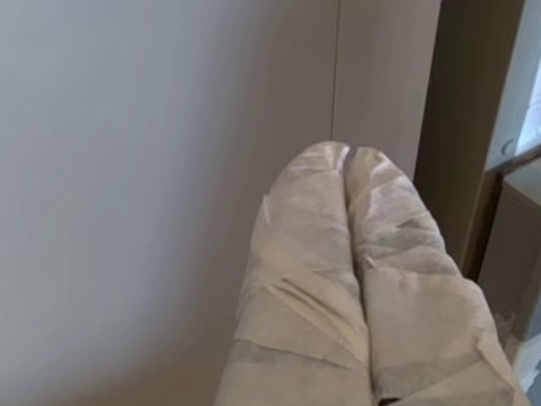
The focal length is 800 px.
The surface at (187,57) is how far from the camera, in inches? 13 in.
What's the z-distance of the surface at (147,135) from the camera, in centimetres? 34 cm from the camera.
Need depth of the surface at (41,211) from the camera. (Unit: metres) I'd estimate 0.33 m.
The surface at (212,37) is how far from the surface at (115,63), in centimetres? About 4 cm.
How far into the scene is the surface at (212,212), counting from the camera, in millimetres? It's roughly 394 mm from the lens.
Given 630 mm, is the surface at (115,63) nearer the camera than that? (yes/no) Yes.
